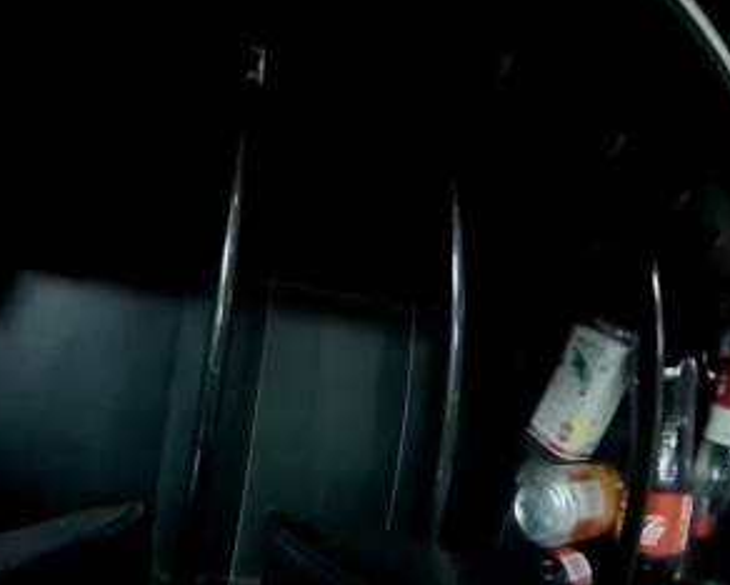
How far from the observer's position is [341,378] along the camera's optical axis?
33.2cm

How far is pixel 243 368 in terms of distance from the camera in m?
0.296

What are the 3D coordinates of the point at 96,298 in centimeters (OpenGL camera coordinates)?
(-21.3, -0.3, -25.1)

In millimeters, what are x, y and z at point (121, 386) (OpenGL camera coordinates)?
(-190, -77, -252)

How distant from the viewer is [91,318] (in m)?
0.247

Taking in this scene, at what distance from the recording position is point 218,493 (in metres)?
0.270

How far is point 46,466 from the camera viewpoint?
0.209 meters

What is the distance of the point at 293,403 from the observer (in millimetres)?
311

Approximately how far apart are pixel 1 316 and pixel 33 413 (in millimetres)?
90

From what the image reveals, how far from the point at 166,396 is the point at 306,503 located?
0.153m

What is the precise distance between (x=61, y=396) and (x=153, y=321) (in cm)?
10.3

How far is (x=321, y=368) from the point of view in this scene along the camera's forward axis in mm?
326

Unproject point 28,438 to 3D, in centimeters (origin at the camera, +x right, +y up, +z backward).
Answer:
(-25.9, -12.2, -20.5)

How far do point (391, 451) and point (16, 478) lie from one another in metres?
0.332

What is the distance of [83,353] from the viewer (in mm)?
241

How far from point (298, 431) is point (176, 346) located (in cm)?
12.8

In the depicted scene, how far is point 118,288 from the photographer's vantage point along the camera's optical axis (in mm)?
261

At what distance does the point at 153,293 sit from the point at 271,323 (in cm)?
10.4
